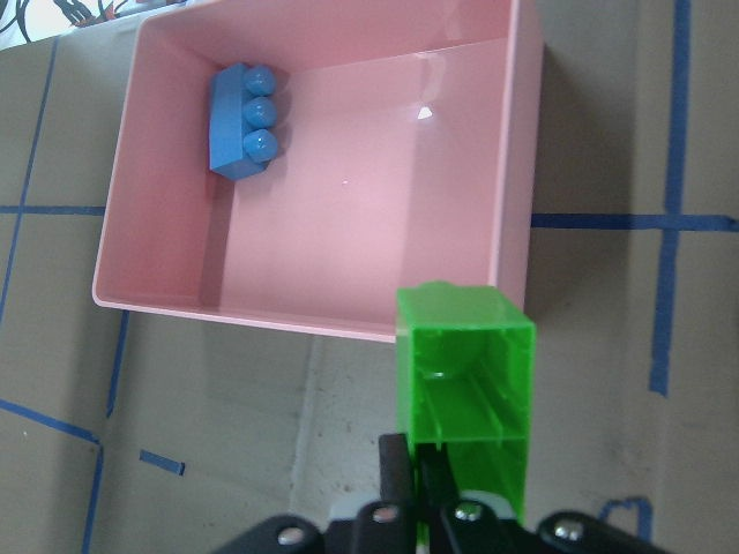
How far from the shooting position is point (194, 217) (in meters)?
0.499

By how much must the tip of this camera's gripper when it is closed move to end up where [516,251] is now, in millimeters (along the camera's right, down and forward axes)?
(75, -74, 166)

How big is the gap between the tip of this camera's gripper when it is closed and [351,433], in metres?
0.265

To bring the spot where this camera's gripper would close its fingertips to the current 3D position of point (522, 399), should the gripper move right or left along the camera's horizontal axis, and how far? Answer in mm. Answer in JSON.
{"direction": "right", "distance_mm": 29}

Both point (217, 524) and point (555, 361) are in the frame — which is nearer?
point (555, 361)

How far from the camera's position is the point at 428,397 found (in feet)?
0.525

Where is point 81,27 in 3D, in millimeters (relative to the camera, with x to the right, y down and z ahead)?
(-398, -333, 716)

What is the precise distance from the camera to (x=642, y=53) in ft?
1.137

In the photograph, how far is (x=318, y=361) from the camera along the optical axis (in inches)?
17.33

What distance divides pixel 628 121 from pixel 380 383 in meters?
0.251

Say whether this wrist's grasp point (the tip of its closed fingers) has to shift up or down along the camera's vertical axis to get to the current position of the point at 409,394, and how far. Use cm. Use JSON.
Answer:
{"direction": "up", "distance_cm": 2.5}

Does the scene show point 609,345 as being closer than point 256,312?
Yes

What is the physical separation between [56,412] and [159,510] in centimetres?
20.5

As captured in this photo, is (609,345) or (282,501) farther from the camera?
(282,501)

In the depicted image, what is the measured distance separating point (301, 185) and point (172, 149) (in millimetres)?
118

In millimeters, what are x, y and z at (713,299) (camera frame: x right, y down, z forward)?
(196, 15, 309)

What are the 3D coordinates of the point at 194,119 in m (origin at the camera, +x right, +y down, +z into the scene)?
(-0.166, -0.141, 0.487)

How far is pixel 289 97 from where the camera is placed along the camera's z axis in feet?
1.619

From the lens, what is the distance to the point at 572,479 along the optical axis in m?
0.332

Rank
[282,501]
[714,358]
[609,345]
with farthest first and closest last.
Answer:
[282,501] > [609,345] > [714,358]

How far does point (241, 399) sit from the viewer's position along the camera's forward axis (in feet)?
1.560

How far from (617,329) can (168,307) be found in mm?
323

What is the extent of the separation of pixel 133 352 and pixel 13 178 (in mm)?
377

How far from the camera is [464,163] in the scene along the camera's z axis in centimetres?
39.7

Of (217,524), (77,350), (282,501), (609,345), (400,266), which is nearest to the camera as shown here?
(609,345)

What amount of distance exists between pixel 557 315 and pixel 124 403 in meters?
0.446

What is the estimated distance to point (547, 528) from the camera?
0.107 m
